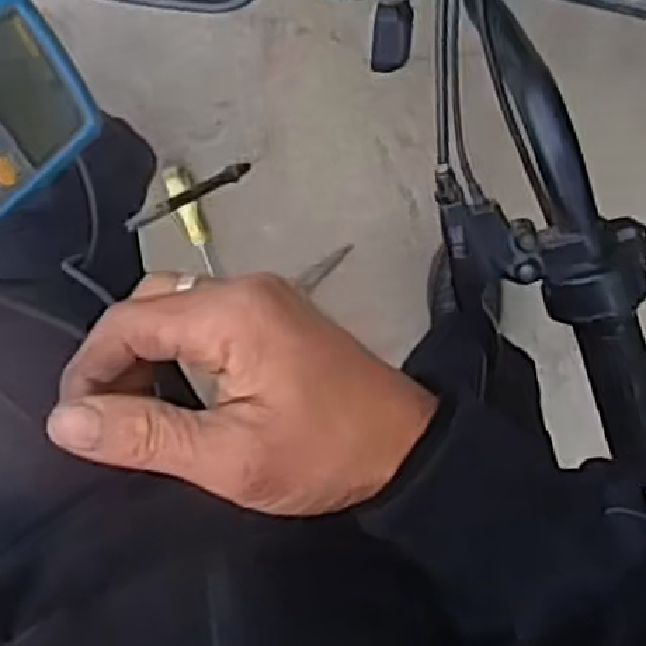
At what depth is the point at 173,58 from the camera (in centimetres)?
133.0

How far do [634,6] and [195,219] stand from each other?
625 millimetres

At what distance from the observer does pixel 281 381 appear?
0.348 metres

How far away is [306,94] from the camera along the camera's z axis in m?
1.347

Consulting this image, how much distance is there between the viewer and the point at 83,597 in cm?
44.8

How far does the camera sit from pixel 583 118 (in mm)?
1391

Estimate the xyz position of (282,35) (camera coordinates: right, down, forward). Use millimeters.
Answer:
(-50, -378, 1330)

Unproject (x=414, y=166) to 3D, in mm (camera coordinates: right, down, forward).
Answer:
(128, -215, 1372)

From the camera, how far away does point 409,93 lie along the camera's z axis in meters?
1.348

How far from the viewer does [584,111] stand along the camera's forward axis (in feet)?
4.536

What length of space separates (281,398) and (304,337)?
0.022 m

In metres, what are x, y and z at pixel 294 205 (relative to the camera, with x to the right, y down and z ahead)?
(-0.036, -0.160, 1.380)

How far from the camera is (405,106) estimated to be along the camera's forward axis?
135.4 centimetres

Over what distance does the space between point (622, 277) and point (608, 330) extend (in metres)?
0.027

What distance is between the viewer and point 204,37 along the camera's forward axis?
4.331ft
